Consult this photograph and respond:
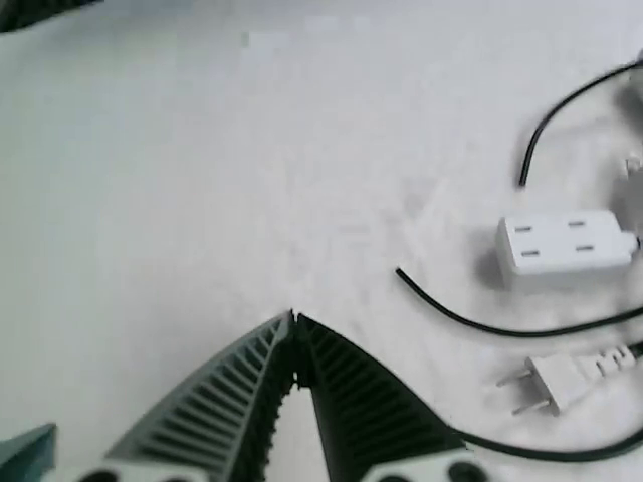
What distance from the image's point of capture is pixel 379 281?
8.20 inches

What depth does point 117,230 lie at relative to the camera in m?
0.264

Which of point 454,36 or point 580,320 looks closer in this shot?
point 580,320

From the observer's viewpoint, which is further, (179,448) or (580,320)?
(580,320)

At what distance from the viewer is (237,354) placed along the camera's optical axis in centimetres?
10.5

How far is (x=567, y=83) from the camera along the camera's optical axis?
21.6cm

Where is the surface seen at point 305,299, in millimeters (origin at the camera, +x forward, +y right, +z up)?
(215, -3, -30)

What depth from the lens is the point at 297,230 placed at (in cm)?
23.0

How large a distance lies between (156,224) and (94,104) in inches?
4.31

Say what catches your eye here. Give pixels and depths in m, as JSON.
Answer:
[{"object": "white strip", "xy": [563, 243], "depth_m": 0.180}]

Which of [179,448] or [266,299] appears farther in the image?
[266,299]

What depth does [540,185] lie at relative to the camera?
204 mm

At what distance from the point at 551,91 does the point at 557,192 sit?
0.052 meters

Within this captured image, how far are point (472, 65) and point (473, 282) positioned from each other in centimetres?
11.3

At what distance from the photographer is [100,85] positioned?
30.9cm

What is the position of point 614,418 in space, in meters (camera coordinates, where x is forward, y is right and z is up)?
(0.164, 0.109, -0.066)

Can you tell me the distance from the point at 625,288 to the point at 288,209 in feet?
0.494

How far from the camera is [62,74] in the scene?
32.6cm
